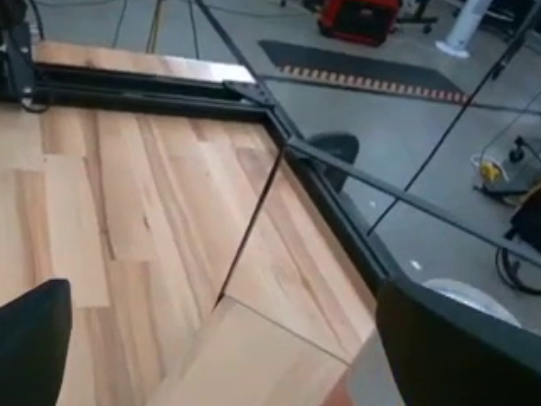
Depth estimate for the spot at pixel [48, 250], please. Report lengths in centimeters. 43.8 centimeters
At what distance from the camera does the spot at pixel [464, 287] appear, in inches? 11.4 inches
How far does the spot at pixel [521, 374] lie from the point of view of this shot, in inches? 2.9 inches
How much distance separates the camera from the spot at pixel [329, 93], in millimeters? 3254 millimeters
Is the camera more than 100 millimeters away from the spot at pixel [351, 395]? yep
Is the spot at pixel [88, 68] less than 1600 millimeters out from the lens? yep
